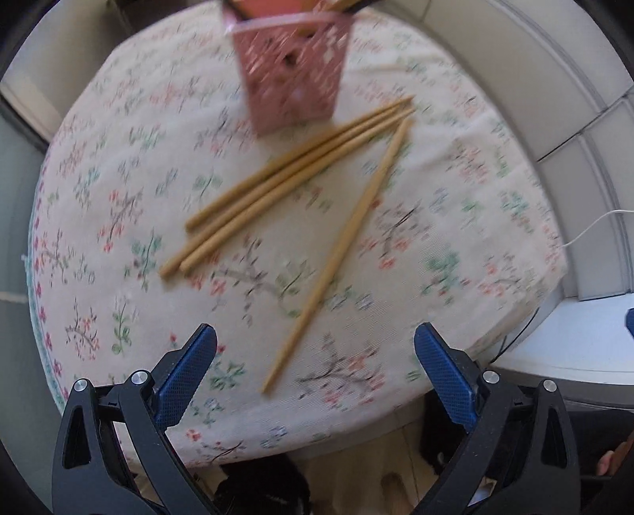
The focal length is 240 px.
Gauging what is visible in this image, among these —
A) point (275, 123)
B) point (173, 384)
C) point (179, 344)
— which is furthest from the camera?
point (275, 123)

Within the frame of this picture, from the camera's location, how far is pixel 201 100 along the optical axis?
0.584 feet

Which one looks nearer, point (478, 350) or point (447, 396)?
point (447, 396)

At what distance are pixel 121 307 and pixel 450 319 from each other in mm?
247

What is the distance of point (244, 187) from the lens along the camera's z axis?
0.522 ft

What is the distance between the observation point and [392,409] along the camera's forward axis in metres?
0.144

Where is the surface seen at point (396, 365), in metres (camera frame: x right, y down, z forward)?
(0.054, 0.072, 0.149)

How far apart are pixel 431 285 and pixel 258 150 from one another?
6.46 inches

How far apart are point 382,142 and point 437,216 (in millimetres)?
76

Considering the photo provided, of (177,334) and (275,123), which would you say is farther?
(275,123)

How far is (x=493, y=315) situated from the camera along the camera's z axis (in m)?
0.160

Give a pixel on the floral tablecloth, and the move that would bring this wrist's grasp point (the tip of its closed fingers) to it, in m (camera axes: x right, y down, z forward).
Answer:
[119, 206], offset (-0.165, -0.079, 0.021)

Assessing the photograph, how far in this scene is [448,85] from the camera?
0.214 metres

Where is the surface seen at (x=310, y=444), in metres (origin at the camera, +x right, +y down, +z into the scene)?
(-0.005, 0.130, 0.136)

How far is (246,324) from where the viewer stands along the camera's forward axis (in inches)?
5.77

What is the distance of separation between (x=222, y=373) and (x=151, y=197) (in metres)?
0.143

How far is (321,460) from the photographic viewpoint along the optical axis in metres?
0.357

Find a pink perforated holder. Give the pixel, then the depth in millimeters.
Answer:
(293, 71), 121 millimeters

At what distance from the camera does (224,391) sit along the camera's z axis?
136 mm
